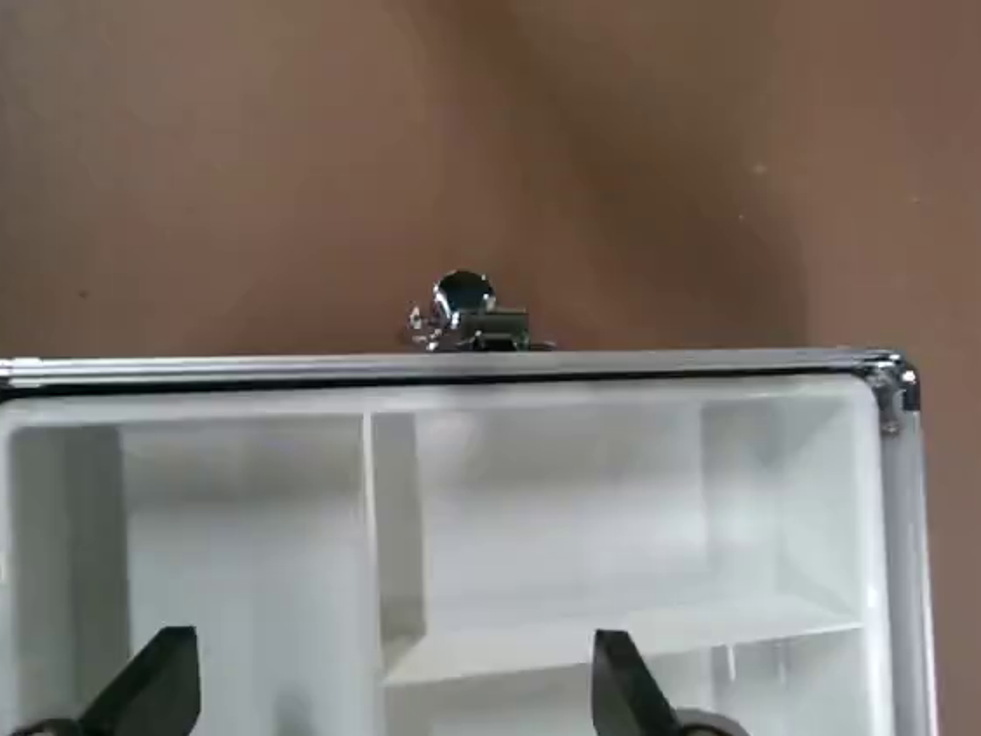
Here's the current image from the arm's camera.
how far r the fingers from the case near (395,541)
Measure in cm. Around 4.6 cm.
